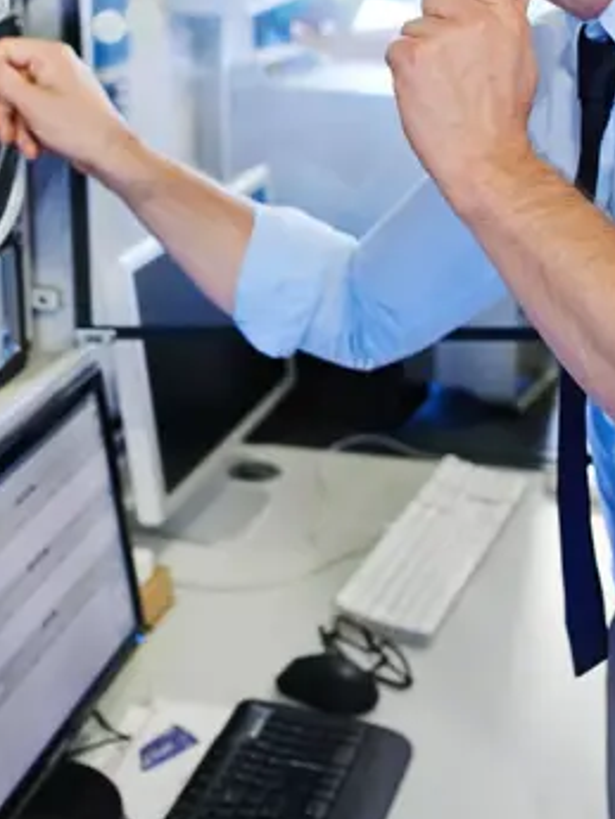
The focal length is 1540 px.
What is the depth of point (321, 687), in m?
1.513
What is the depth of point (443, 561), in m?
1.794
